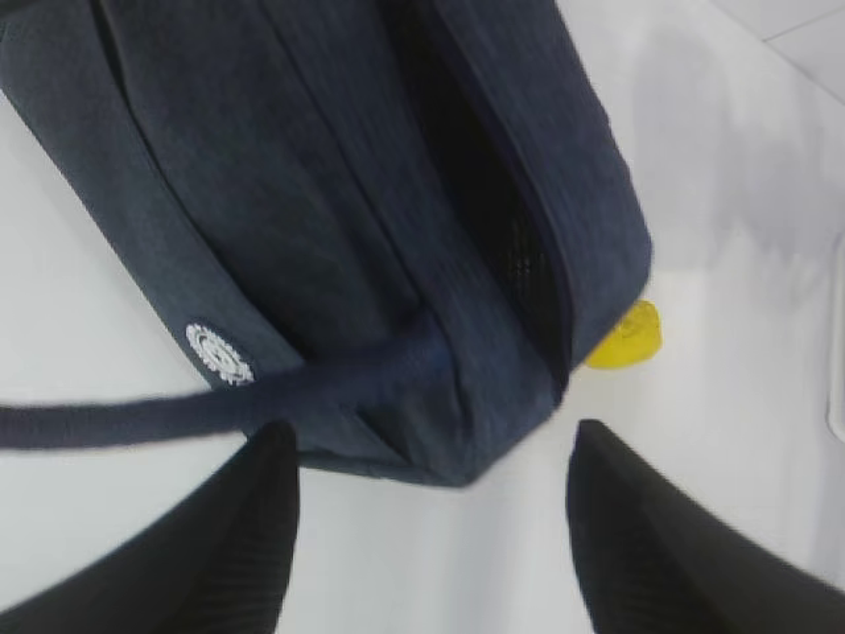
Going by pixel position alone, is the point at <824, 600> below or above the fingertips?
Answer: Below.
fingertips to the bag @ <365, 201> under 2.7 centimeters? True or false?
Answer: False.
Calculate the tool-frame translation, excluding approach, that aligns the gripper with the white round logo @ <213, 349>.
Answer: Left 8.1 centimeters, down 3.3 centimeters.
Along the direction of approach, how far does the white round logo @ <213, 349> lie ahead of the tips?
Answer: 11.8 centimeters.
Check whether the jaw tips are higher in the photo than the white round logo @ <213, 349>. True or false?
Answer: False.
